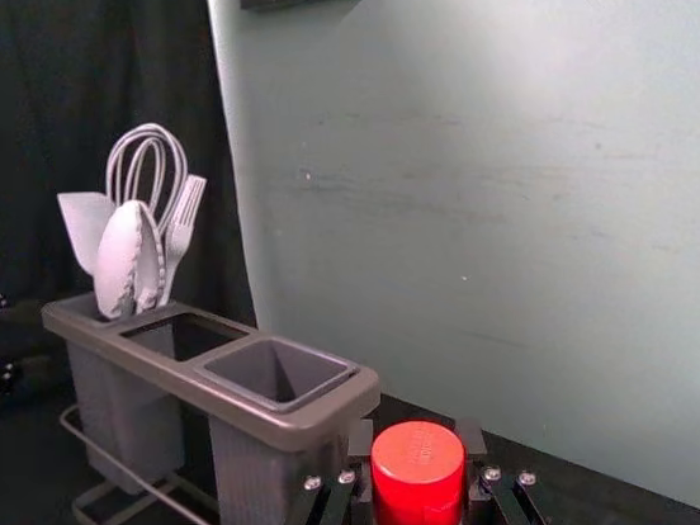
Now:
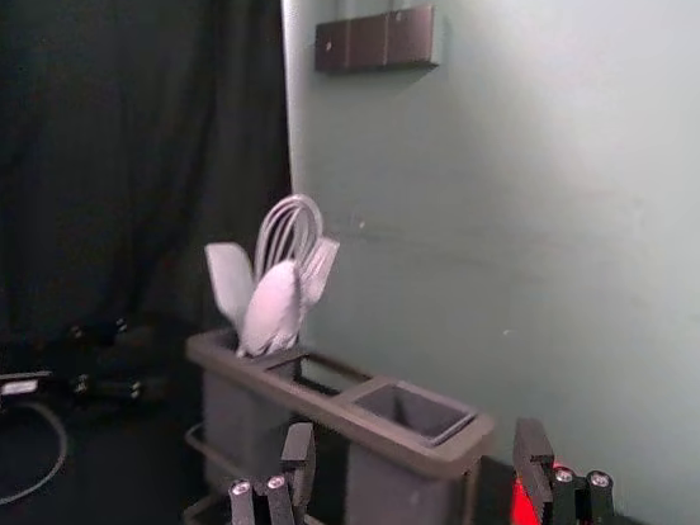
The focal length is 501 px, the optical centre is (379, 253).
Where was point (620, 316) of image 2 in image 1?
[579, 252]
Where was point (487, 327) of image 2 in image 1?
[443, 276]
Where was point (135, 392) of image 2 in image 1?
[7, 373]
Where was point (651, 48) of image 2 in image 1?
out of view
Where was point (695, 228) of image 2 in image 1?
[653, 150]
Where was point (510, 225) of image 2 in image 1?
[459, 163]
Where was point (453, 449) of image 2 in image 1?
[313, 414]
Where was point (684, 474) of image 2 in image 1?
[650, 413]
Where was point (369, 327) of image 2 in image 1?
[325, 285]
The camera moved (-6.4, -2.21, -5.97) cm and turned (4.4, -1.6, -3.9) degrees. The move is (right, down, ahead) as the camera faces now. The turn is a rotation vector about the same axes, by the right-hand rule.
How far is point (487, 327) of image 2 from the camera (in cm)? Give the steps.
Same point in image 1: (443, 276)
Lens distortion: small
Corrected for the turn = (443, 276) rotated by (-4.4, 1.6, 3.9) degrees = (455, 320)
Parallax in x = 455 - 487 = -32 px
Pixels from centre = 455 - 379 = 76 px
Depth = (focal length * move right - pixels from centre * move ahead) / parallax = (501 * (-6.4) - 76 * (-5.97)) / (-32) = (-3206.4 - (-453.72)) / (-32) = -2752.68 / (-32) = 86.0 cm
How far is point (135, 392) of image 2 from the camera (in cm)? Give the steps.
Same point in image 1: (7, 373)
Lens distortion: small
Corrected for the turn = (7, 373) rotated by (-4.4, 1.6, 3.9) degrees = (13, 386)
Parallax in x = 13 - 135 = -122 px
Pixels from centre = 13 - 379 = -366 px
Depth = (focal length * move right - pixels from centre * move ahead) / parallax = (501 * (-6.4) - (-366) * (-5.97)) / (-122) = (-3206.4 - 2185.02) / (-122) = -5391.42 / (-122) = 44.2 cm
